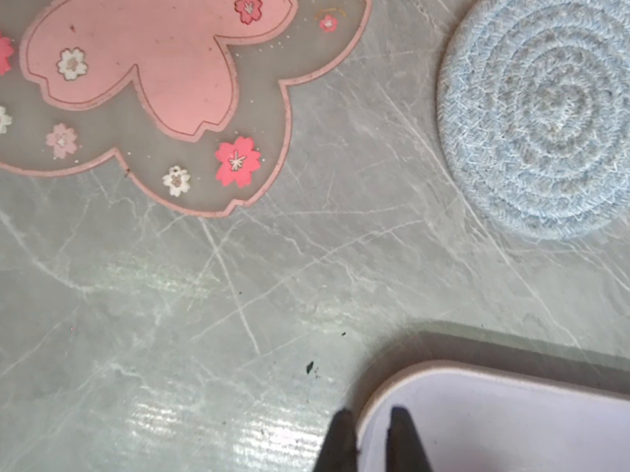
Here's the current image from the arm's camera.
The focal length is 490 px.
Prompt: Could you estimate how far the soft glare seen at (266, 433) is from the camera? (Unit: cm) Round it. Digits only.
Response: 21

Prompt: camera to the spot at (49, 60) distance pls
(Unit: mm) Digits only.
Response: 182

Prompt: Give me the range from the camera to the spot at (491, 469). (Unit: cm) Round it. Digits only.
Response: 22

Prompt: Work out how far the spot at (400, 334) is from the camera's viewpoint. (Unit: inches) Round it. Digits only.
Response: 8

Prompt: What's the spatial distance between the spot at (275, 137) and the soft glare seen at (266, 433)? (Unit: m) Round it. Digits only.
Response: 0.11

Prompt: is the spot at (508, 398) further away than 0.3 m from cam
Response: No

